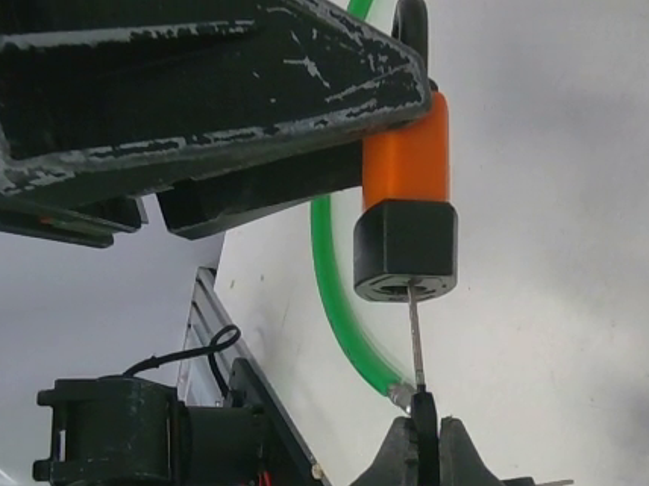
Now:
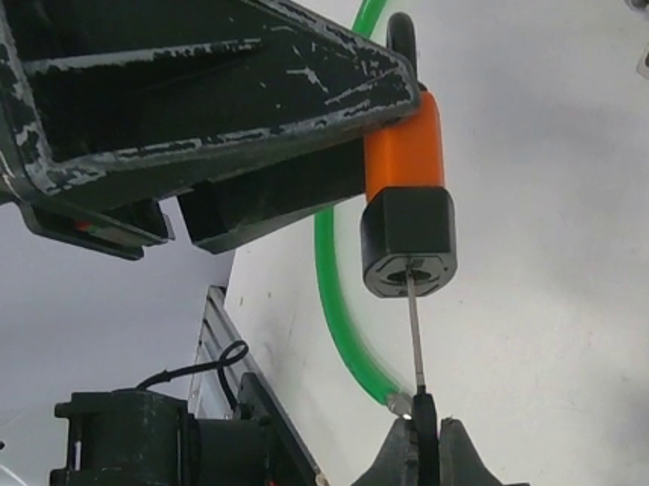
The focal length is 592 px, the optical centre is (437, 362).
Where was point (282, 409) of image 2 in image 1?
[277, 398]
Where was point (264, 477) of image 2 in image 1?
[257, 467]
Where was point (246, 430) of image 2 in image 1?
[238, 419]
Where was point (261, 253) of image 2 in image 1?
[253, 235]
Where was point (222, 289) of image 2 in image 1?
[211, 271]
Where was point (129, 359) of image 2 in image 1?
[116, 342]
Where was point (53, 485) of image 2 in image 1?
[37, 476]
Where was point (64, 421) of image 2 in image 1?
[47, 409]
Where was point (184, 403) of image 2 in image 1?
[173, 390]
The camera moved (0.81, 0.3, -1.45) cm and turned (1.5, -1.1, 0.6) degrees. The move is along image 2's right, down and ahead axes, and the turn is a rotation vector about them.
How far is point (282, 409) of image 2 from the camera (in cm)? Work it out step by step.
Same point in image 1: (277, 398)
Lens distortion: small
Without the rotation = (277, 398) rotated by (-1.5, 1.1, -0.6) degrees = (289, 415)
Parallax in x = 289 - 282 = 7 px, too small to triangulate
Estimated depth: about 47.7 cm
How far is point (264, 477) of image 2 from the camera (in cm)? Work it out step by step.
Same point in image 1: (257, 467)
Lens distortion: small
Without the rotation = (257, 467) rotated by (-1.5, 1.1, -0.6) degrees = (270, 484)
Parallax in y = 484 - 477 = 7 px, too small to triangulate
Estimated depth: about 46.3 cm
